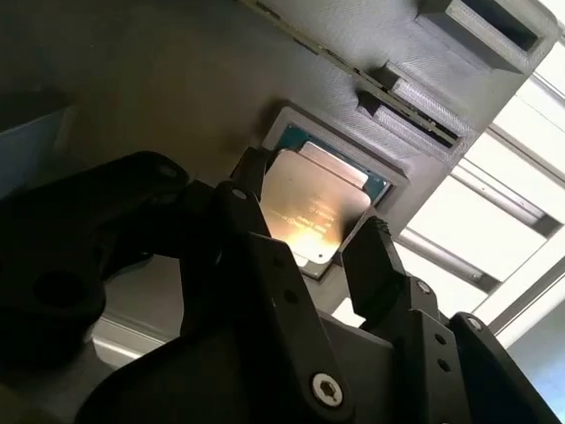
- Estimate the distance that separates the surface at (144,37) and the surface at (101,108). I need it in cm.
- 3.2 cm
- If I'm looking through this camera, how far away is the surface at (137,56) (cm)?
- 14.2 cm
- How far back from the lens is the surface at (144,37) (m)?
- 0.139 m
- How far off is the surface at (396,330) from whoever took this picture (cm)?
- 9.8 cm
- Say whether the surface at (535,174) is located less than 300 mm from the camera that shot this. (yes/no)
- yes
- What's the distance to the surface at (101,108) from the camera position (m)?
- 0.150 m
